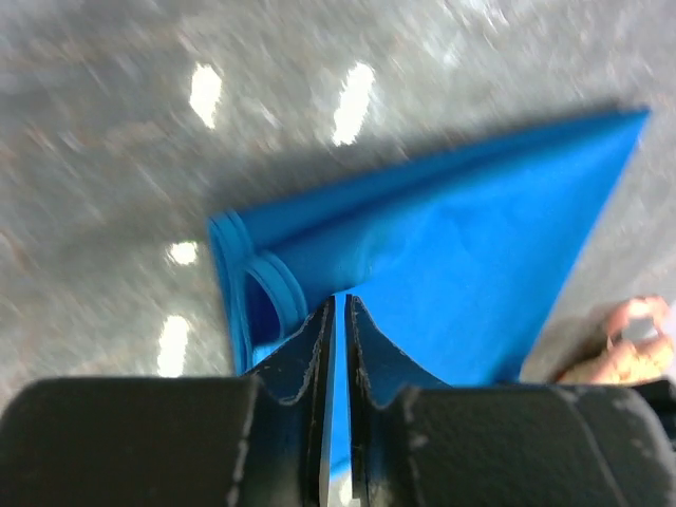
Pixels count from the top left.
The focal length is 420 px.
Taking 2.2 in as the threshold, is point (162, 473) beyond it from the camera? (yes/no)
No
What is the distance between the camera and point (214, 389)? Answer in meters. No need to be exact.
0.04 m
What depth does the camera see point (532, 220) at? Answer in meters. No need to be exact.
0.24 m
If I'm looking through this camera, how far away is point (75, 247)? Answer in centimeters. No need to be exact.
12 cm
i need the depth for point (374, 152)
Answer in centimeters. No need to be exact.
16 cm
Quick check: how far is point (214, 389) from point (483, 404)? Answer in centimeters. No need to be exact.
2 cm
